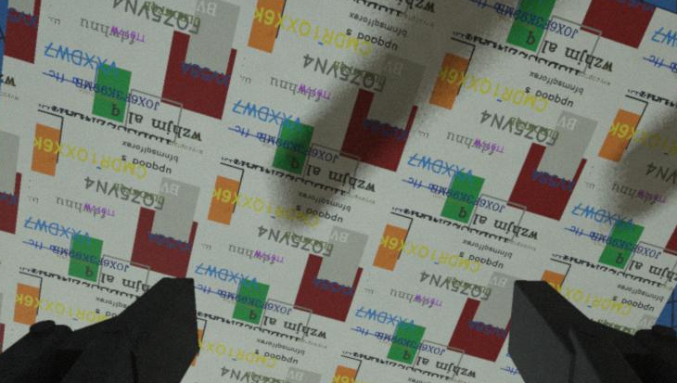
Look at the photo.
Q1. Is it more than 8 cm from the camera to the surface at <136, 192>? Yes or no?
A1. Yes

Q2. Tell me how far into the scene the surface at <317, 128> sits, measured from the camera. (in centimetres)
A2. 13.4 cm

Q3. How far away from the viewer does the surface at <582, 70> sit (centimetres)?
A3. 12.7 cm

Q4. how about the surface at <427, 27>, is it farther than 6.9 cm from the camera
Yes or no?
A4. Yes

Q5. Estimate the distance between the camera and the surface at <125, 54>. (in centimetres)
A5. 13.0 cm

